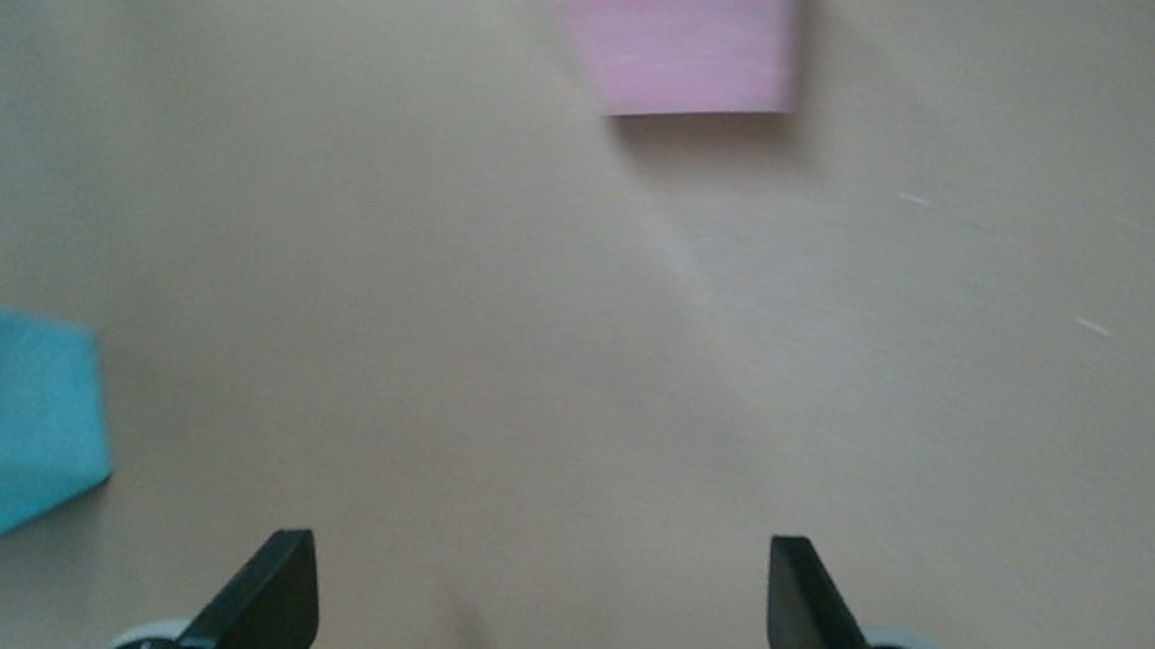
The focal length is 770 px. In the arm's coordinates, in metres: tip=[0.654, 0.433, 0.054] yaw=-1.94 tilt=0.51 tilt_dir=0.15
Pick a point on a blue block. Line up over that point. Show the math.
Blue block: pixel (30, 407)
Going straight down, the gripper lands at: (620, 545)
Offset right in the image ≈ -0.197 m
Offset up in the image ≈ 0.046 m
Image right, in the arm's axes = (cos(yaw), sin(yaw)) = (cos(-1.94), sin(-1.94)) = (-0.361, -0.933)
Image up, in the arm's axes = (-sin(yaw), cos(yaw)) = (0.933, -0.361)
Move = offset right × image right + offset up × image up = -0.197 × (-0.361, -0.933) + 0.046 × (0.933, -0.361) = (0.114, 0.167) m
Target = tip + move = (0.654, 0.433) + (0.114, 0.167) = (0.768, 0.600) m
Length of the move = √(0.114² + 0.167²) = 0.202 m
Lined up before the move (within 0.02 m)? 0.202 ≥ 0.02, so no
